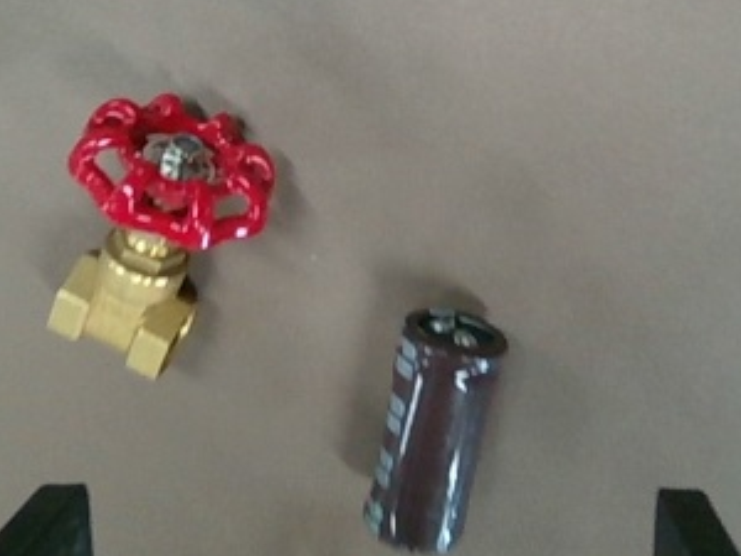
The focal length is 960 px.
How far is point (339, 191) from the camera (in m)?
0.27
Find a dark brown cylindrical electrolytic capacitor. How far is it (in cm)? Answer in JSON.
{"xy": [450, 352], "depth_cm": 25.4}
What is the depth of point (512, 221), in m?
0.27
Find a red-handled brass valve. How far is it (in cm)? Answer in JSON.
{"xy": [181, 186], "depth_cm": 23.1}
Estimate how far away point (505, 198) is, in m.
0.27
